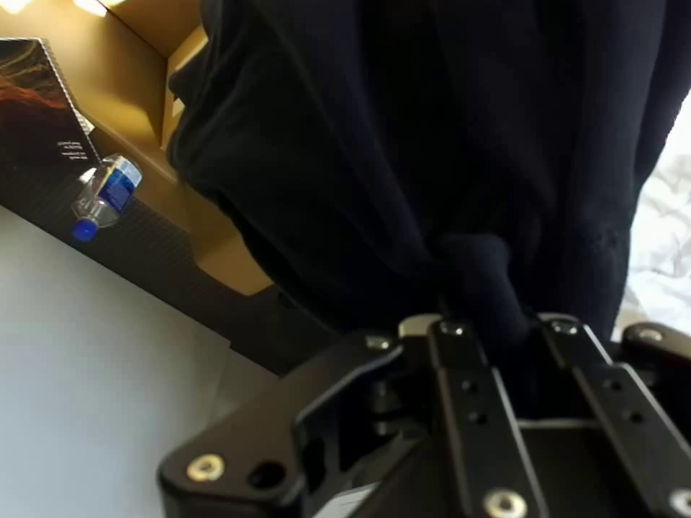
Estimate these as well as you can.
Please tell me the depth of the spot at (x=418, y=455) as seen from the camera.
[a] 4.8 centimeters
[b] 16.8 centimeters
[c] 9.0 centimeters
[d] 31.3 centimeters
c

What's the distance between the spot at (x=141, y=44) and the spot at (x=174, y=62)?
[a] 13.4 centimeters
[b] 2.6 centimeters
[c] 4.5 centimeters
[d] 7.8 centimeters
d

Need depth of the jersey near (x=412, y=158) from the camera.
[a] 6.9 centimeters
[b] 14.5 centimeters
b

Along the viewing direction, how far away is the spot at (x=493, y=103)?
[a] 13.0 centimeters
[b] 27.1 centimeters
a

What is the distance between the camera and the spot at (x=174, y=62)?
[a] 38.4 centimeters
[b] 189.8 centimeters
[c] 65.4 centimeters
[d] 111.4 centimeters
d

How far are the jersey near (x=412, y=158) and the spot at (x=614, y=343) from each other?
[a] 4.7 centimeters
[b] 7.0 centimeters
b

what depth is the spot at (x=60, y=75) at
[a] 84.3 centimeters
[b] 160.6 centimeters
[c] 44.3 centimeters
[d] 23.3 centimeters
a

